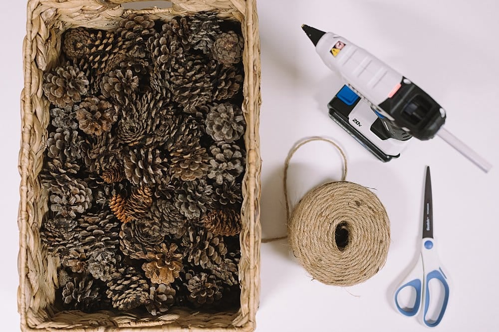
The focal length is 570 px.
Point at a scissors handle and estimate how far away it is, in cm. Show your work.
Position in the image: (432, 274)
Opposite edges: (430, 237), (436, 325)
Size in the image = sqrt((436 - 430)**2 + (325 - 237)**2) = 88 px
Actual size ~ 11.8 cm
Distance from the camera = focal length * actual size / size in the image = 570 * 11.8 / 88 = 76.4 cm
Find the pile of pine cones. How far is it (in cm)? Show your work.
Position in the image: (147, 164)
Opposite edges: (140, 306), (155, 22)
Size in the image = sqrt((155 - 140)**2 + (306 - 22)**2) = 284 px
Actual size ~ 34.5 cm
Distance from the camera = focal length * actual size / size in the image = 570 * 34.5 / 284 = 69.2 cm
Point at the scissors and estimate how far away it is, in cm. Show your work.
Position in the image: (424, 266)
Opposite edges: (423, 322), (429, 167)
Size in the image = sqrt((429 - 423)**2 + (322 - 167)**2) = 155 px
Actual size ~ 20.7 cm
Distance from the camera = focal length * actual size / size in the image = 570 * 20.7 / 155 = 76.1 cm
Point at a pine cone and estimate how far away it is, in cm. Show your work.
Position in the image: (190, 82)
Opposite edges: (184, 55), (196, 106)
Size in the image = sqrt((196 - 184)**2 + (106 - 55)**2) = 52 px
Actual size ~ 6.3 cm
Distance from the camera = focal length * actual size / size in the image = 570 * 6.3 / 52 = 69.1 cm
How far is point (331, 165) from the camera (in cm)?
76.1
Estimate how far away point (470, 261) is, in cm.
76.9
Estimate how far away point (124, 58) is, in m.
0.694
